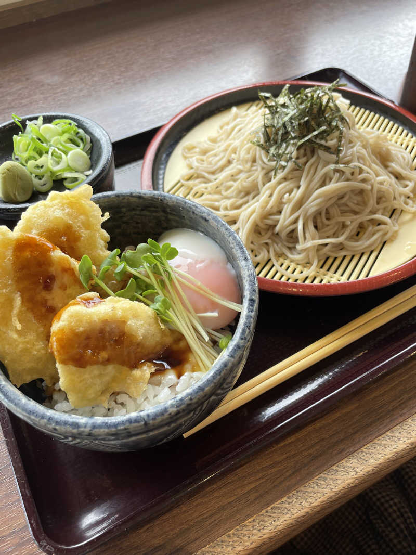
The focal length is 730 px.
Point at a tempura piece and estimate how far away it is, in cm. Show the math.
Pixel: (106, 347)
Endpoints: (59, 373), (158, 318)
Span in pixels = sqrt((158 - 59)^2 + (373 - 318)^2) = 113 px
Actual span: about 4.8 cm
Distance = focal length * actual span / span in pixels = 730 * 4.8 / 113 = 31.0 cm
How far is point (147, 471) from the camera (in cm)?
34.4
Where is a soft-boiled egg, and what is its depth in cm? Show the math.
Pixel: (206, 273)
Endpoints: (182, 229), (229, 323)
Span in pixels = sqrt((229 - 182)^2 + (323 - 229)^2) = 105 px
Actual span: about 5.2 cm
Distance = focal length * actual span / span in pixels = 730 * 5.2 / 105 = 36.2 cm
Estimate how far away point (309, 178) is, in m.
0.470
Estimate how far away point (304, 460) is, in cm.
35.5
